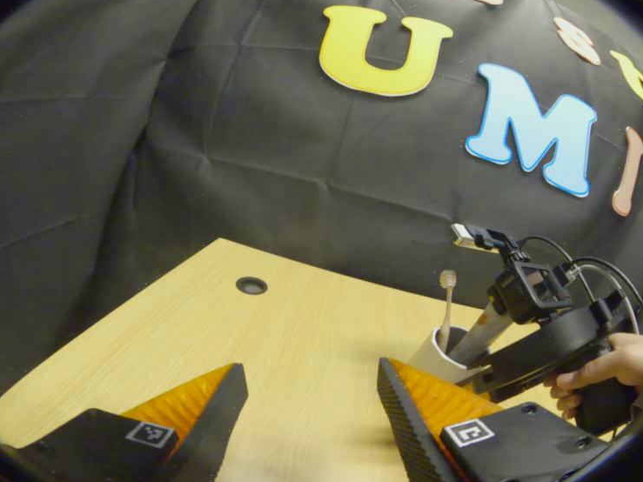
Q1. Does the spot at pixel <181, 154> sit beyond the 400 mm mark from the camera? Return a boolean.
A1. True

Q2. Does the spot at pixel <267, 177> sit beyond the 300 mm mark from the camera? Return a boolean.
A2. True

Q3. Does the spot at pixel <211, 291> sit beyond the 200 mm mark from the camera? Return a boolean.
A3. True

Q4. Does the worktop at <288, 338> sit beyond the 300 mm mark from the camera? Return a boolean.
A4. True

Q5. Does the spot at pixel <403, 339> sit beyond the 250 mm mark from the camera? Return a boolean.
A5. True

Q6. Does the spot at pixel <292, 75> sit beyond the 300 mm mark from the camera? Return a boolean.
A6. True

